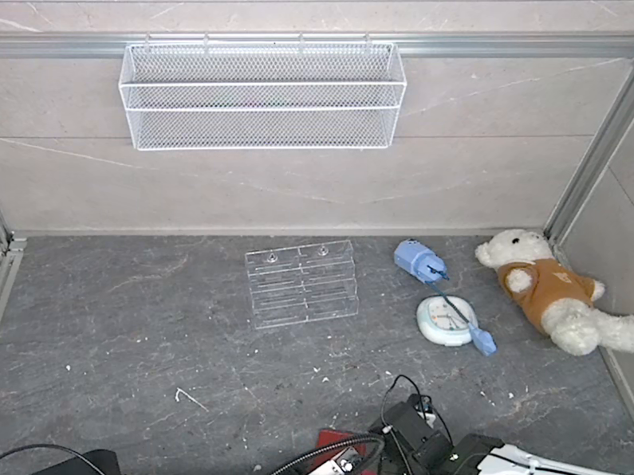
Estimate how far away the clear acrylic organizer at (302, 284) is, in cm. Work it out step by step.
True size ≈ 14.2 cm
Endpoints: (298, 246), (307, 321)
Size in the image = √((307 − 298)² + (321 − 246)²) = 76 px
Focal length ≈ 580 px
Distance from the camera = focal length × true size / size in the image = 580 × 14.2 / 76 = 108.4 cm
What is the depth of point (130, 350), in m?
1.051
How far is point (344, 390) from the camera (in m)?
0.998
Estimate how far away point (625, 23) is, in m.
0.928
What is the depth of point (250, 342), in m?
1.067
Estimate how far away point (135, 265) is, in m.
1.187
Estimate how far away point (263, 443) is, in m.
0.937
